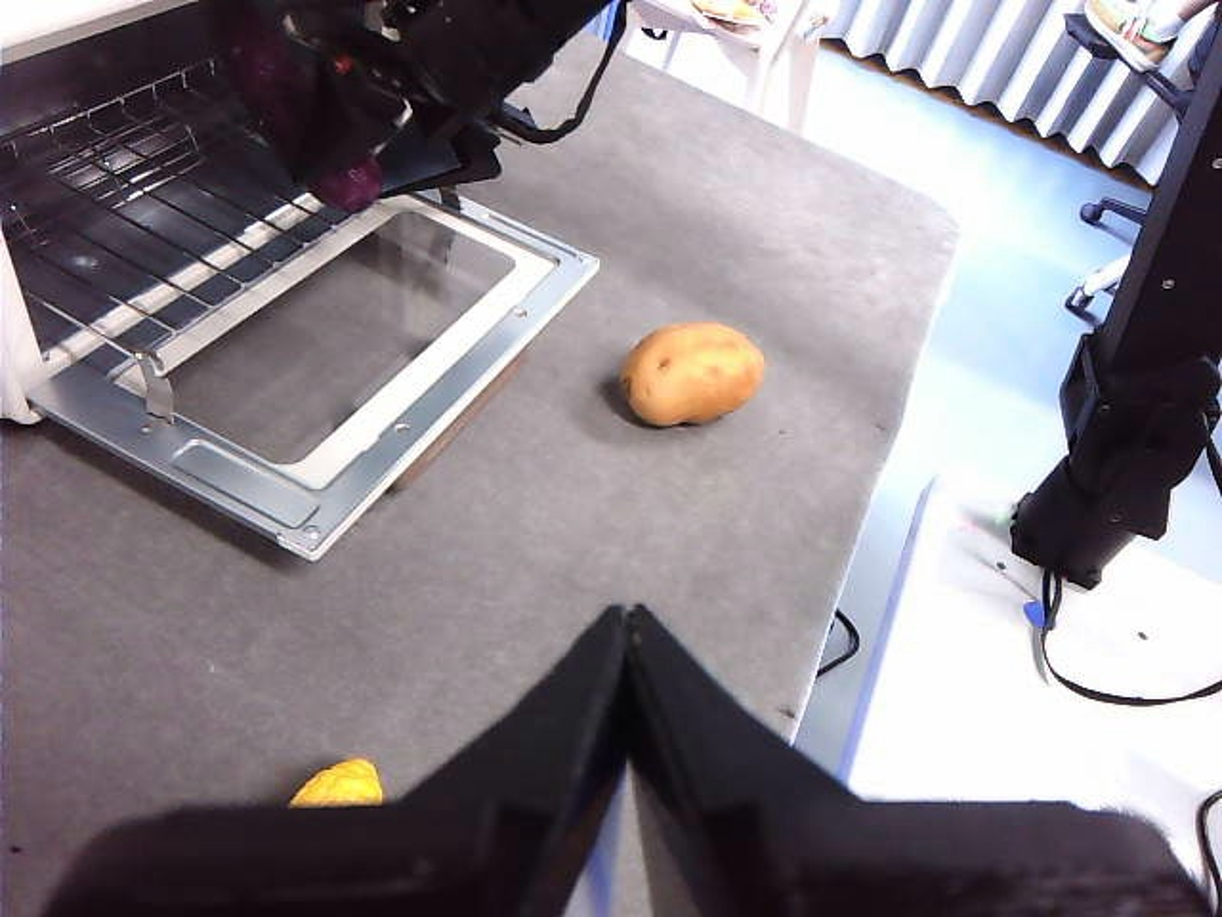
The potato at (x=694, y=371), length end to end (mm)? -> 89
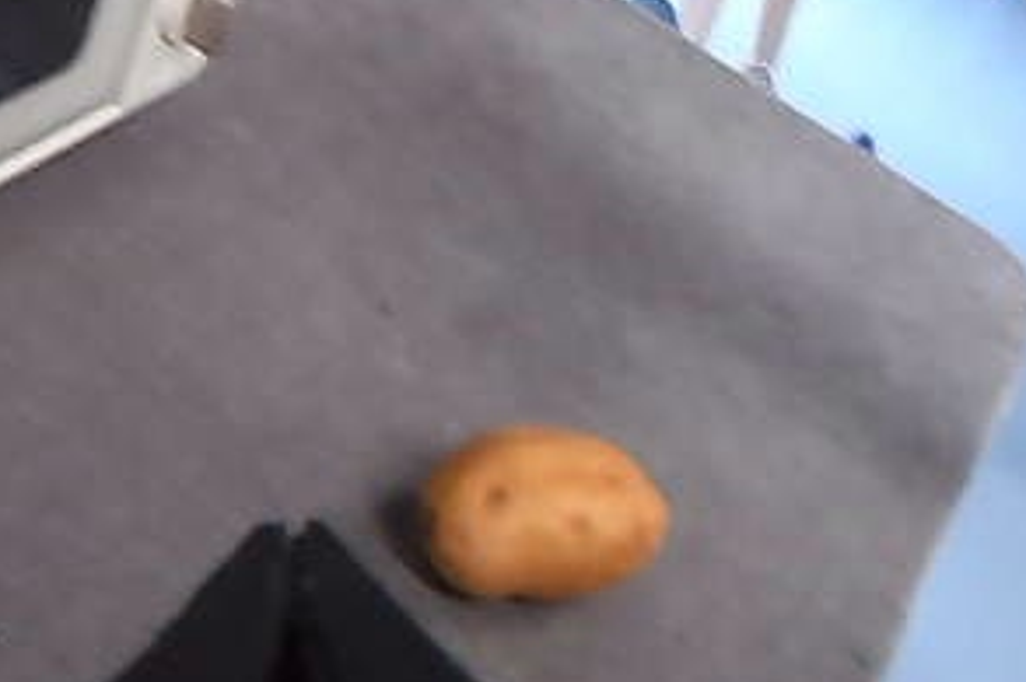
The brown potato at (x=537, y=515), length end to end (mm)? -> 91
